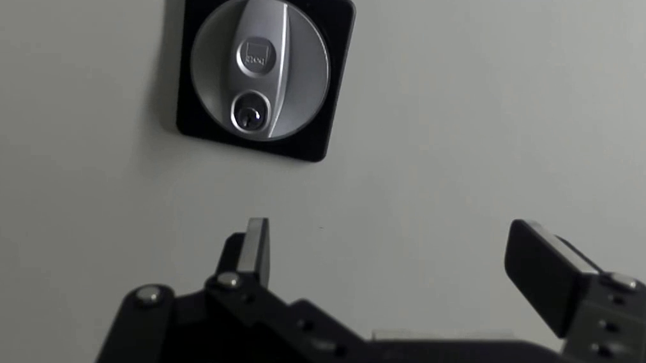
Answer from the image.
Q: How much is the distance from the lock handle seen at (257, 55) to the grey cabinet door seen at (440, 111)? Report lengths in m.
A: 0.10
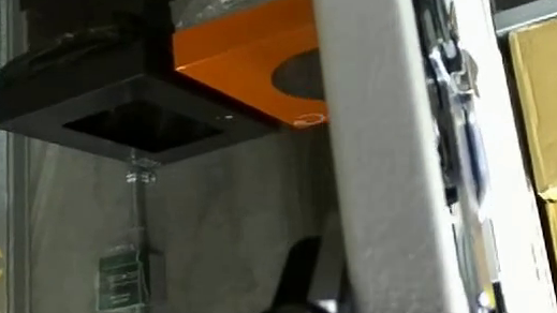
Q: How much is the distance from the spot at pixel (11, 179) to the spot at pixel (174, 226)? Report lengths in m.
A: 0.36
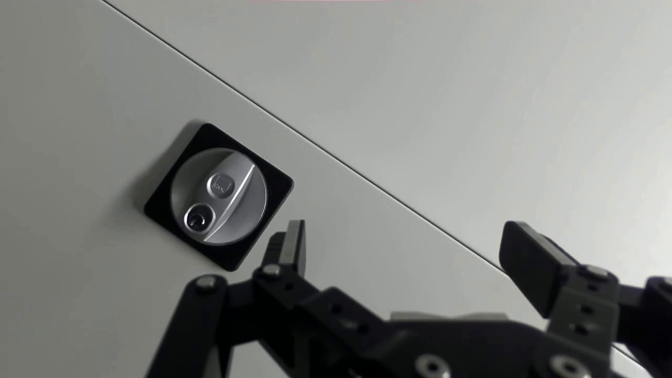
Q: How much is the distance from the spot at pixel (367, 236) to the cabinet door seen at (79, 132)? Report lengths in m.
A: 0.25
